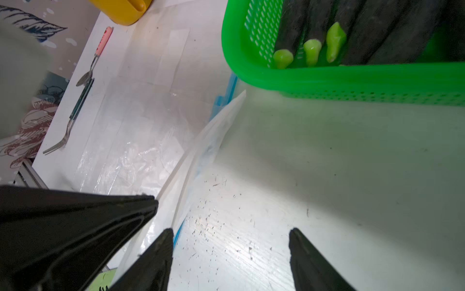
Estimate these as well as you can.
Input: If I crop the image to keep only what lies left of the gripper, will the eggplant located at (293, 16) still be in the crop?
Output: no
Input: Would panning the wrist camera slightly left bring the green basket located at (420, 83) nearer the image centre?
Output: no
